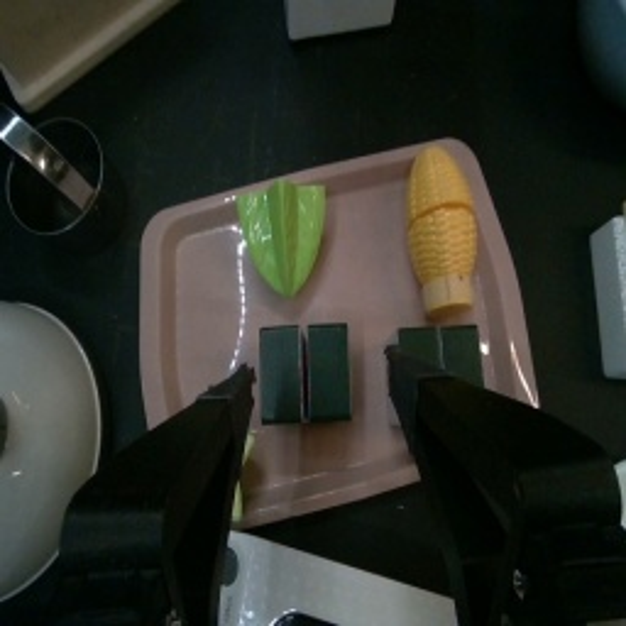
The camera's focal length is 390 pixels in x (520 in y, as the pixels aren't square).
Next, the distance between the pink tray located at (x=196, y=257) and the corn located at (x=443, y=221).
The 3D distance between the pink tray located at (x=196, y=257) and the corn located at (x=443, y=221) comes to 5.7 in.

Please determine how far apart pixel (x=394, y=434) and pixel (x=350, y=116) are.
Taking depth into account, pixel (x=394, y=434) and pixel (x=350, y=116) are 6.1 in apart.

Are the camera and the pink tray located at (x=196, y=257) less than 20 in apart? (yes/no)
yes

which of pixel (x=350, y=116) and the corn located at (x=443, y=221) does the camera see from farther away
In this photo, of pixel (x=350, y=116) and the corn located at (x=443, y=221), the more distant one is pixel (x=350, y=116).

